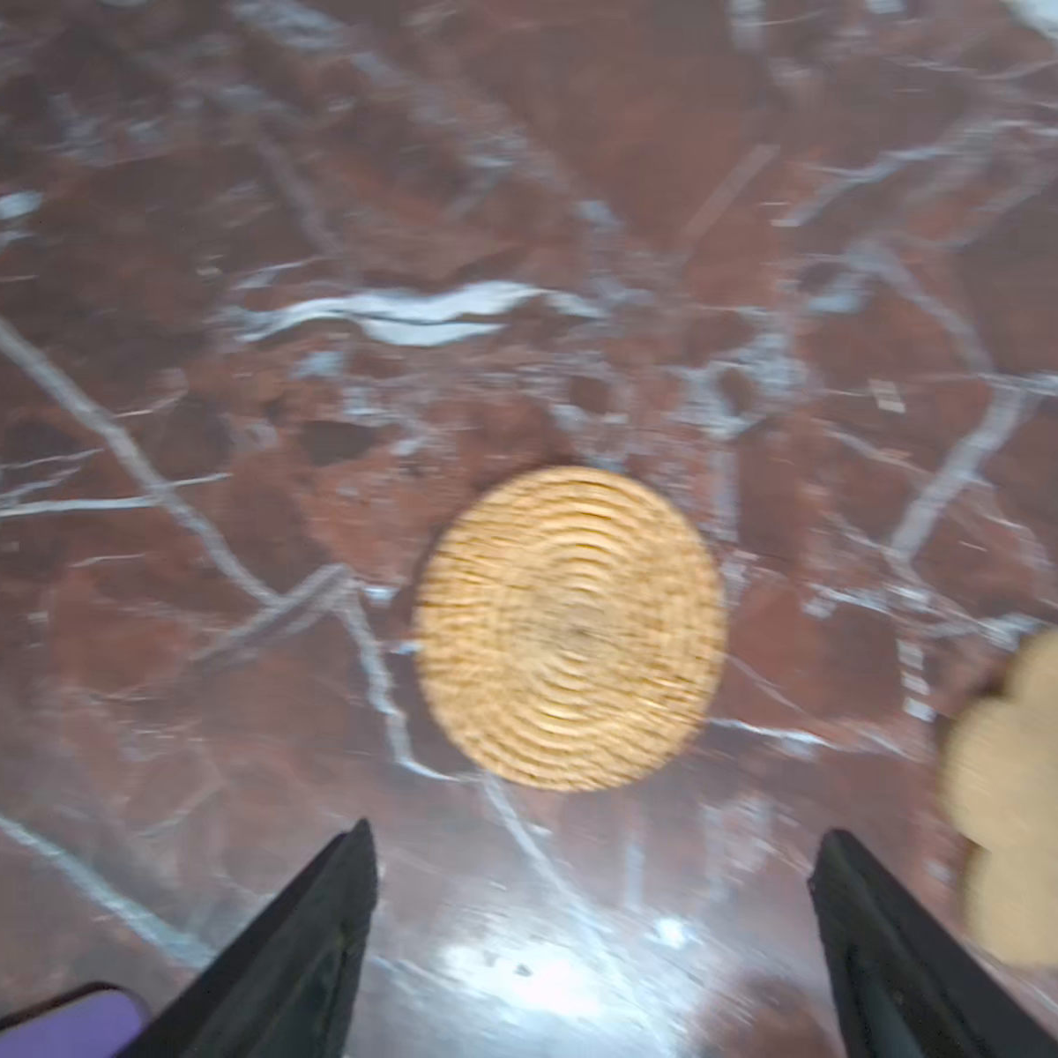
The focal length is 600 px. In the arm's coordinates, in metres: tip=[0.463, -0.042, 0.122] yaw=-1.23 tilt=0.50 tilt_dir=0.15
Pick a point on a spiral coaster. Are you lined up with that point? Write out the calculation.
Spiral coaster: pixel (570, 619)
Going straight down, the gripper lands at: (553, 689)
Gap right in the picture: about 0.006 m
Gap up in the picture: about 0.023 m
Picture right, in the arm's axes = (cos(yaw), sin(yaw)) = (cos(-1.23), sin(-1.23)) = (0.334, -0.942)
Picture up, in the arm's axes = (-sin(yaw), cos(yaw)) = (0.942, 0.334)
Move = gap right * picture right + gap up * picture up = 0.006 * (0.334, -0.942) + 0.023 * (0.942, 0.334) = (0.024, 0.002) m
New position = tip + move = (0.463, -0.042) + (0.024, 0.002) = (0.487, -0.040) m
Length of the move = sqrt(0.024^2 + 0.002^2) = 0.024 m
Lined up (within 0.02 m)? 0.024 >= 0.02, so no
